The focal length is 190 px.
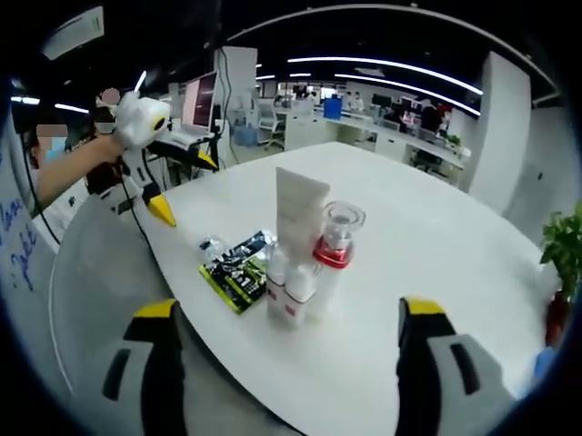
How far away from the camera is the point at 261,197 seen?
0.508 metres

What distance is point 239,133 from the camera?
336.5 cm

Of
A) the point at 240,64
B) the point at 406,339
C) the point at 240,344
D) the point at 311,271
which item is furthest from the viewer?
the point at 240,64

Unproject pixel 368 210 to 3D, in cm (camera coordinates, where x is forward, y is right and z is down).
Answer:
(48.9, 21.3, -1.7)

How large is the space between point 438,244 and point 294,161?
2.028 ft

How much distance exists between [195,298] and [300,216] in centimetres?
20.8

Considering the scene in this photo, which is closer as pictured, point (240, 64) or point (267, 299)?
point (267, 299)

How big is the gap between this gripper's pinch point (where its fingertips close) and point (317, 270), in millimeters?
50

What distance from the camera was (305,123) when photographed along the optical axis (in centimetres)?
272.7

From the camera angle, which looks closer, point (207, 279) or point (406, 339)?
point (406, 339)

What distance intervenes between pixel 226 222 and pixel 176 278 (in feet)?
0.563

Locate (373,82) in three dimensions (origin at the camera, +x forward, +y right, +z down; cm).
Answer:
(402.7, 233.6, -379.1)

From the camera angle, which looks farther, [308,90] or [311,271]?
[308,90]

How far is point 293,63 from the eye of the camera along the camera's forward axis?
4.426m

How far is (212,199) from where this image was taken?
48.9 centimetres

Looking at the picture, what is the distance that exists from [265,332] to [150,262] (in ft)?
0.876

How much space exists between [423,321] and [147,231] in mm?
498

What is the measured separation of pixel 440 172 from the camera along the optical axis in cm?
235.5

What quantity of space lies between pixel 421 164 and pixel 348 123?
1.425 m

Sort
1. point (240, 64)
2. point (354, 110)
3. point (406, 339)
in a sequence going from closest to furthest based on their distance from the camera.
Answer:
point (406, 339)
point (240, 64)
point (354, 110)

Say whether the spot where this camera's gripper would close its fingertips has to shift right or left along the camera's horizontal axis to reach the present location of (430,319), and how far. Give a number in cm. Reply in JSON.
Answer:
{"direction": "right", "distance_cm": 5.8}

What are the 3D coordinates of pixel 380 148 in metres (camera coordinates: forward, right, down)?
(2.112, 1.137, -0.860)

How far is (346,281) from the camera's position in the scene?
297 millimetres

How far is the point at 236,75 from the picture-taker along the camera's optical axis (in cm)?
343.1

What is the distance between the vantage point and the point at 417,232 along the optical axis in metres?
0.418

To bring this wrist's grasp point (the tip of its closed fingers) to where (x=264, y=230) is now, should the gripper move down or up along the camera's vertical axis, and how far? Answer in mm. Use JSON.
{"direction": "up", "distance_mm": 27}

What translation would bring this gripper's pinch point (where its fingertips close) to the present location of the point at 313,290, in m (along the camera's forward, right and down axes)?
(0.055, 0.012, 0.019)
